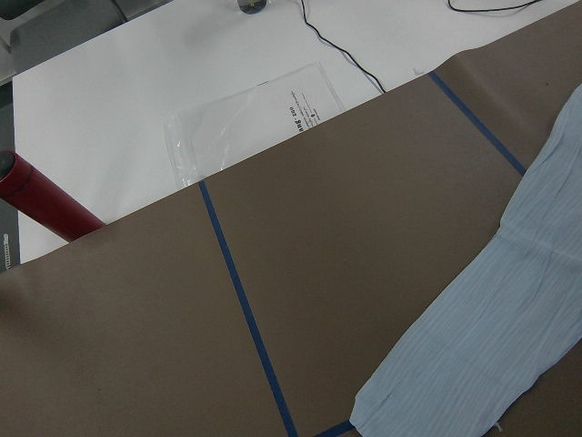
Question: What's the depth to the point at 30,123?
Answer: Around 98.4 cm

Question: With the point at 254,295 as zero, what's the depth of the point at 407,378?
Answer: Around -8.5 cm

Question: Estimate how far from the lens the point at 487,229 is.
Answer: Around 52.3 cm

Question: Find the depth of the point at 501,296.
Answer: Around 48.2 cm

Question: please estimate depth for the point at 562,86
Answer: Around 60.1 cm

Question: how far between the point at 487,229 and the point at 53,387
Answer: Around 58.8 cm

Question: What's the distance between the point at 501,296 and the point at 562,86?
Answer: Around 33.6 cm

